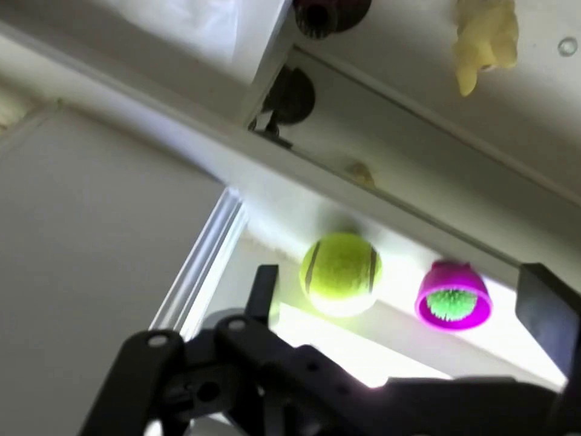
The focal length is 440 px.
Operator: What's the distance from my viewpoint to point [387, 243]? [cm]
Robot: About 34.7cm from the camera.
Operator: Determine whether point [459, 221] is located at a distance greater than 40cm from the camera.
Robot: yes
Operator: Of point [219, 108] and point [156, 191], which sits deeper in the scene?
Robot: Point [219, 108] is further away.
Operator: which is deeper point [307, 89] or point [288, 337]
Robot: I'd go with point [307, 89].
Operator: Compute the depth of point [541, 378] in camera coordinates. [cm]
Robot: I'd estimate 41.2cm.
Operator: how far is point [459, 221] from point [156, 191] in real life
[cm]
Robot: It comes to 51.0cm.
